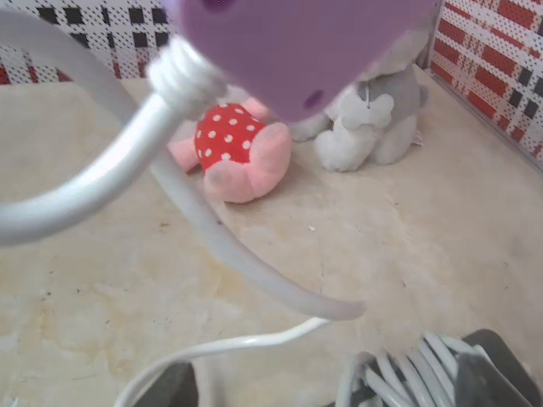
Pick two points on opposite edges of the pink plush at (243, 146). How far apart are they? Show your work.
Actual size ≈ 8.1 cm
Edge pixels: (204, 181), (268, 124)
Size in the image = √((268 − 204)² + (181 − 124)²) = 86 px
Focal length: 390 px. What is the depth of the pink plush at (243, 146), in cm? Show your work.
Distance from the camera = focal length × actual size / size in the image = 390 × 8.1 / 86 = 36.7 cm
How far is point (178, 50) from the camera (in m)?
0.070
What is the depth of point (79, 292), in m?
0.305
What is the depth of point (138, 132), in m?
0.075
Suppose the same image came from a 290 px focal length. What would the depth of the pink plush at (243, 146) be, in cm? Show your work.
Distance from the camera = focal length × actual size / size in the image = 290 × 8.1 / 86 = 27.3 cm
